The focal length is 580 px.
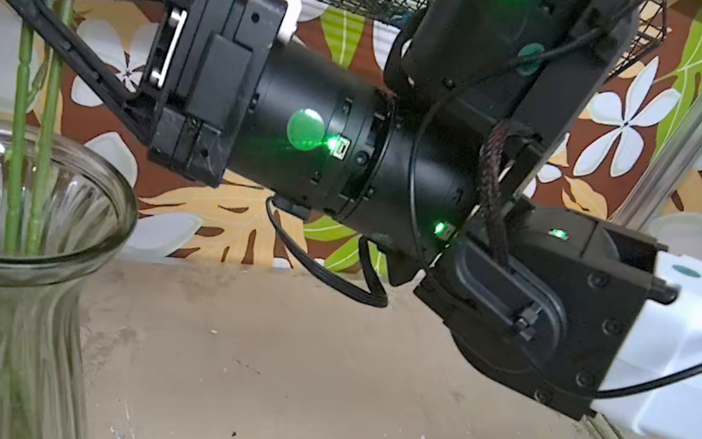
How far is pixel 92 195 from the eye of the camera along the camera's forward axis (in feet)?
0.785

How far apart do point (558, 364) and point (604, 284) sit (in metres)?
0.033

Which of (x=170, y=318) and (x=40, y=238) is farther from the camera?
(x=170, y=318)

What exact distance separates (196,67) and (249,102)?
0.021 metres

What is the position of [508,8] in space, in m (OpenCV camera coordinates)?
(0.051, -0.063, 0.214)

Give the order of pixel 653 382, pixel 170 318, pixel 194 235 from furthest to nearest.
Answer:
pixel 194 235
pixel 170 318
pixel 653 382

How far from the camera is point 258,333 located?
53.9 cm

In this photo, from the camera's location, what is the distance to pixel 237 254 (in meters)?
0.657

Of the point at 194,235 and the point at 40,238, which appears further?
the point at 194,235

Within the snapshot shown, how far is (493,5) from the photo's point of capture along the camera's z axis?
0.216 metres

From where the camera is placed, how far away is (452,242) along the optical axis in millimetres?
227

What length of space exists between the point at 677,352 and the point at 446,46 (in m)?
0.129

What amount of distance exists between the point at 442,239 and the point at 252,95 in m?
0.097

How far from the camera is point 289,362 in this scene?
0.521m

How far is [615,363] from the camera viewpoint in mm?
219

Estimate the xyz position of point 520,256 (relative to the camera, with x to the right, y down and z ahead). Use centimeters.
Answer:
(6.2, 1.5, 22.6)

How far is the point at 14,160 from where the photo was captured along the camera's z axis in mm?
220

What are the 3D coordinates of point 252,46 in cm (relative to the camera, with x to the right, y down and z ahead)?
(-3.5, -5.3, 20.5)

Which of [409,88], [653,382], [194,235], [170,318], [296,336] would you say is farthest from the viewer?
[194,235]

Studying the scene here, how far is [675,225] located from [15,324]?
2.847ft

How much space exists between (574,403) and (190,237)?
0.475 metres

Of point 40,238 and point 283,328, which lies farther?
point 283,328

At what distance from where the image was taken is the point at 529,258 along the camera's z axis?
225mm
